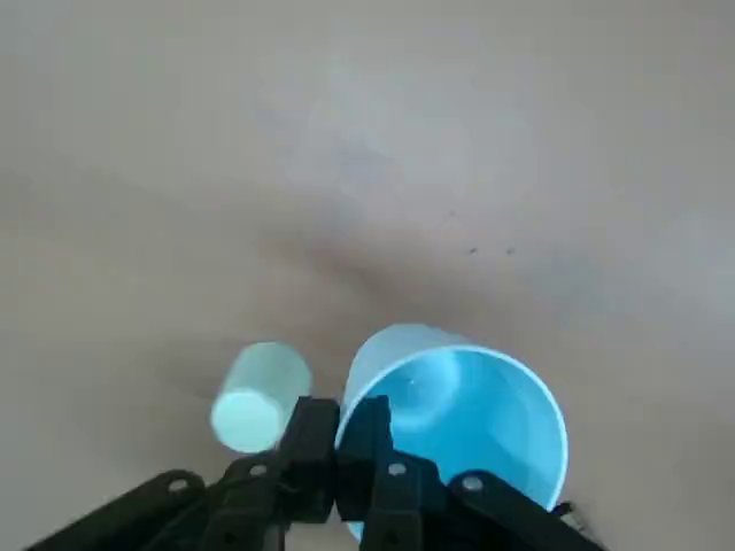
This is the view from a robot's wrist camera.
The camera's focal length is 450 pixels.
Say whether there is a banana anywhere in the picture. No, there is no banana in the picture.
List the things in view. A blue cup, a smaller pale green cup, a black gripper and part of a small dark and silvery object are on or above a plain beige surface.
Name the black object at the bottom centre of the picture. A robot gripper
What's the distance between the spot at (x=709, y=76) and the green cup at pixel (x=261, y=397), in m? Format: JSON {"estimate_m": 0.436}
